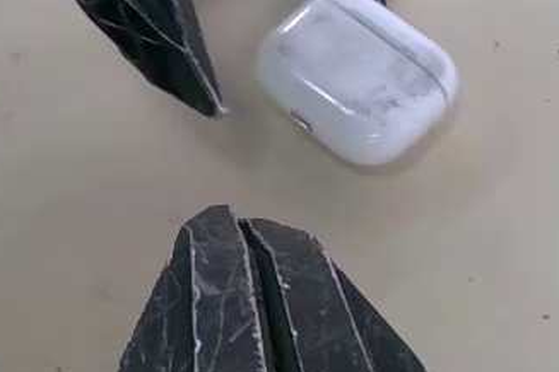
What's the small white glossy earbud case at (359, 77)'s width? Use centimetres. About 5.1 cm
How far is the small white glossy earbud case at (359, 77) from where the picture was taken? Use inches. About 7.4 in
